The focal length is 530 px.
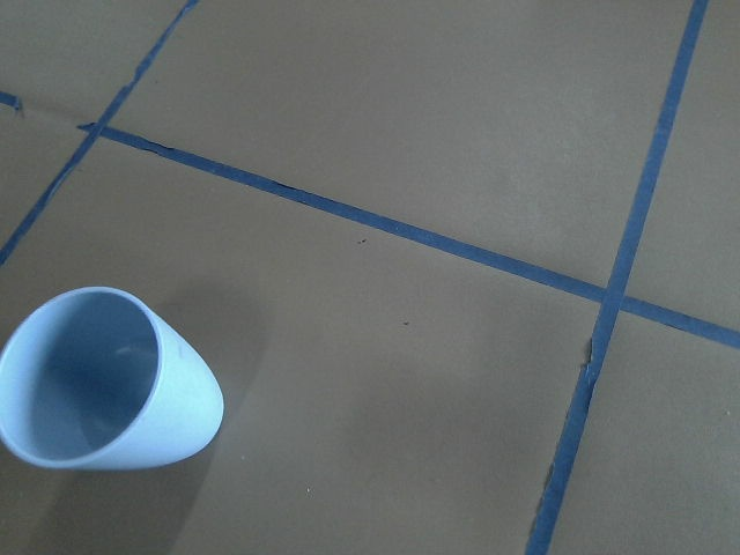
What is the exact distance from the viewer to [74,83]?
1.470 ft

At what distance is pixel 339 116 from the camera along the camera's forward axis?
1.315ft

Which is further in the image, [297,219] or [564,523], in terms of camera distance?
[297,219]

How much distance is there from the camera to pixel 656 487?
0.277 m

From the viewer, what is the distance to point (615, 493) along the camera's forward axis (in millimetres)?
278

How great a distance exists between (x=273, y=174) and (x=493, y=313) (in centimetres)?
18.4

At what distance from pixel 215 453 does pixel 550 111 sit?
317 millimetres

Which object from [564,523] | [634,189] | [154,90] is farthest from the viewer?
[154,90]

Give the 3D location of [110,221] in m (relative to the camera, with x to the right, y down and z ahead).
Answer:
(-0.189, -0.039, 0.386)

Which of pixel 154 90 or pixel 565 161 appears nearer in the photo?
pixel 565 161

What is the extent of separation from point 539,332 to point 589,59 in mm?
217

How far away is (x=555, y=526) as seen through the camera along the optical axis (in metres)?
0.276

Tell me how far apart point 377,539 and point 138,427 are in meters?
0.141

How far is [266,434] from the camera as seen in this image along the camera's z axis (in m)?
0.312

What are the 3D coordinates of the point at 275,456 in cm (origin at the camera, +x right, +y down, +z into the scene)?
(-5.5, 10.4, 30.7)

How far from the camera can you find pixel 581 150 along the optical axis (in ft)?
1.192

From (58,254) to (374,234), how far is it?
226 mm

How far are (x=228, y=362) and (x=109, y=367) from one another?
0.067 meters

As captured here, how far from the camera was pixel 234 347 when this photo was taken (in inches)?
13.24

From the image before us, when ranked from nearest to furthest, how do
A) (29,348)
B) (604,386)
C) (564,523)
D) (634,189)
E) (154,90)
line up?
1. (29,348)
2. (564,523)
3. (604,386)
4. (634,189)
5. (154,90)

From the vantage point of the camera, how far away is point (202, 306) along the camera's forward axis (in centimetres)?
35.0

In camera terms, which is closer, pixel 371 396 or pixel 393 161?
pixel 371 396

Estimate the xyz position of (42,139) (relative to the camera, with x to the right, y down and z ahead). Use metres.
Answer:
(-0.263, -0.109, 0.427)
